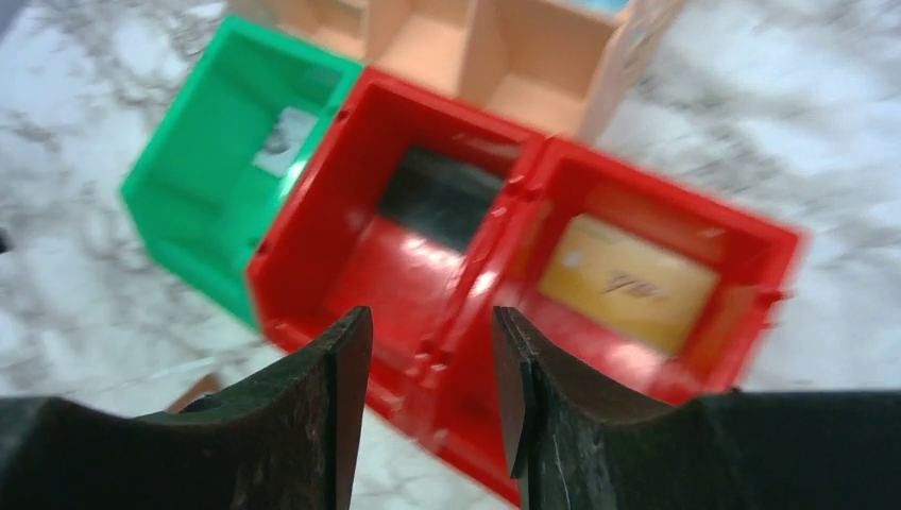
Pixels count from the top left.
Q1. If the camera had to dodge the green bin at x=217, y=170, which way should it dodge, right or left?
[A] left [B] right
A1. [B]

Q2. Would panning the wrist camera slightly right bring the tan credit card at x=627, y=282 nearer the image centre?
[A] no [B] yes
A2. [B]

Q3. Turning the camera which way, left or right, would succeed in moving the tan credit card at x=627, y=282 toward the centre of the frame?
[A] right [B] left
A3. [A]

